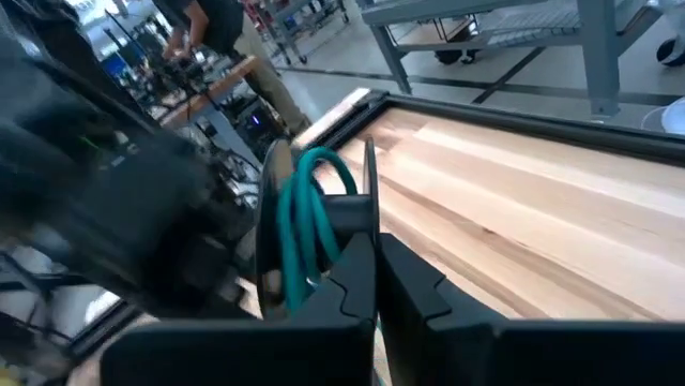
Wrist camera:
the spot at pixel (271,283) depth from viewpoint = 0.108m.
the spot at pixel (554,125) z distance from camera = 0.396m.
dist the spot at pixel (481,149) to the spot at pixel (554,125) = 0.089m.
closer to viewer the spot at pixel (265,100) vs the spot at pixel (481,149) = The spot at pixel (481,149).
distant one of the spot at pixel (573,193), the spot at pixel (298,275) = The spot at pixel (573,193).
the spot at pixel (425,114) camera range = 0.598m.
